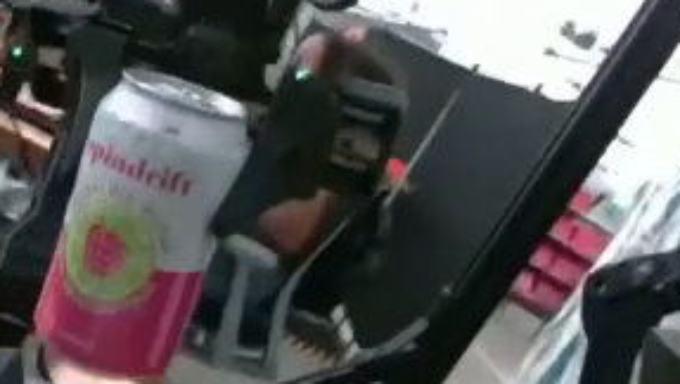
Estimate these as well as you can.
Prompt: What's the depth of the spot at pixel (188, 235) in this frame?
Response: Somewhere near 299 millimetres.

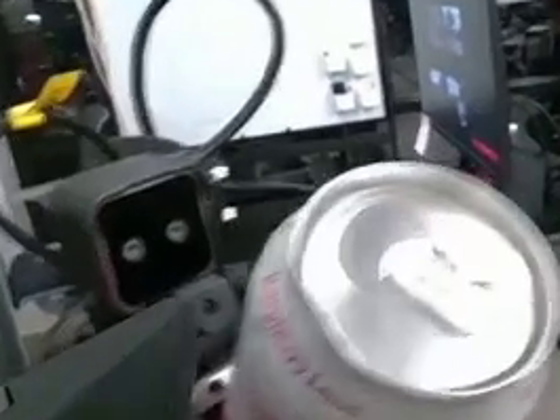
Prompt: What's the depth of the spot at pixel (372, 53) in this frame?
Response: Somewhere near 3031 millimetres.

